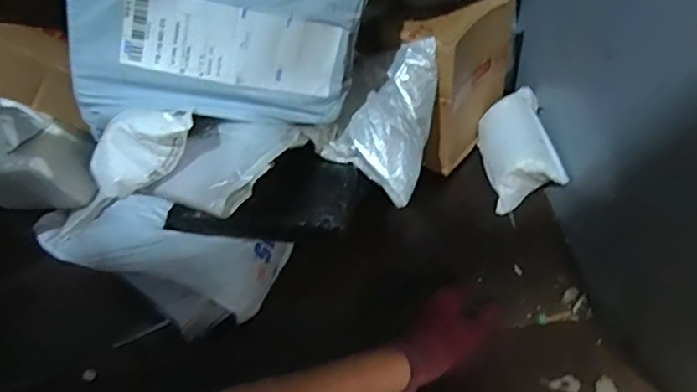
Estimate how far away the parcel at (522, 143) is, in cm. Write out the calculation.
Edge pixels: (495, 103), (531, 193)
True size ≈ 13.3 cm
Size in the image = √((531 - 495)² + (193 - 103)²) = 97 px
Focal length ≈ 560 px
Distance from the camera = focal length · true size / size in the image = 560 · 13.3 / 97 = 76.8 cm
